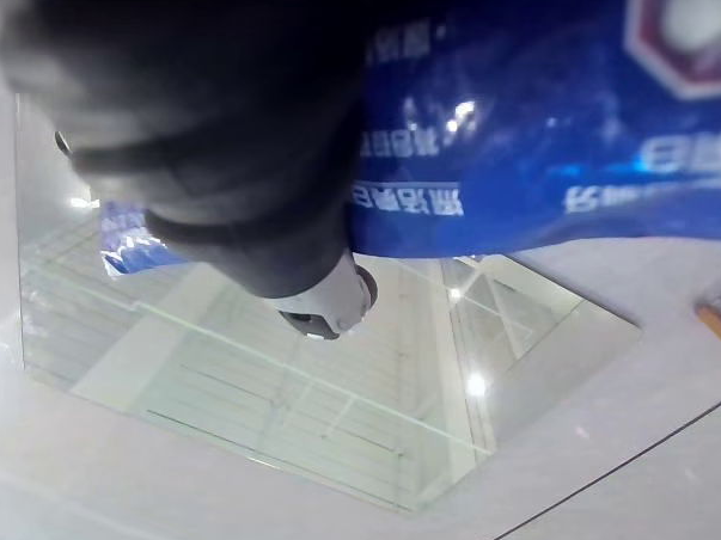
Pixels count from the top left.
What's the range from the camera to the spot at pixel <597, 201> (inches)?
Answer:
2.7 in.
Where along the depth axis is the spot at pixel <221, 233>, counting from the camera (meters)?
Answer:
Looks like 0.068 m.
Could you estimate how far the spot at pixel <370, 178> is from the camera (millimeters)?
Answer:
Depth: 81 mm.
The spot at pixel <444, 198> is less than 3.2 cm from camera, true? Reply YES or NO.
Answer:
NO.
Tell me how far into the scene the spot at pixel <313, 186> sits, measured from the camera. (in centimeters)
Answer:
It's roughly 6.7 cm from the lens.
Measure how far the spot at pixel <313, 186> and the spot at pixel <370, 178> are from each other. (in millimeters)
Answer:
Roughly 19 mm in a straight line.
